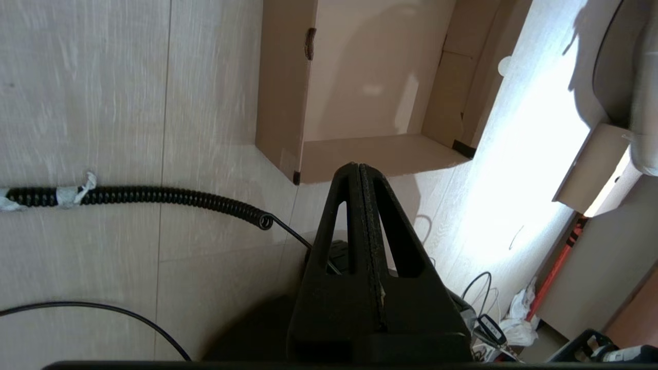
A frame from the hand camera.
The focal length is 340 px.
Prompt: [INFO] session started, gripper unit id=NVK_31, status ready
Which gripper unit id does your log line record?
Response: The log line records the gripper unit id as NVK_31.

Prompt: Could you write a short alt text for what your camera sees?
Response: A black gripper points toward an open cardboard box on a pale wood-look floor, with cables and clutter around it.

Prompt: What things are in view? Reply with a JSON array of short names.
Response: ["black gripper", "open cardboard box", "smaller cardboard box", "coiled black cable", "thin black cable", "crumpled white material", "pale wood-look floor"]

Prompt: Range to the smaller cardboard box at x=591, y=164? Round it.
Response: 101 cm.

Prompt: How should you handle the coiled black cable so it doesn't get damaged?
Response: I should move it gently without pulling it tight or kinking its coils.

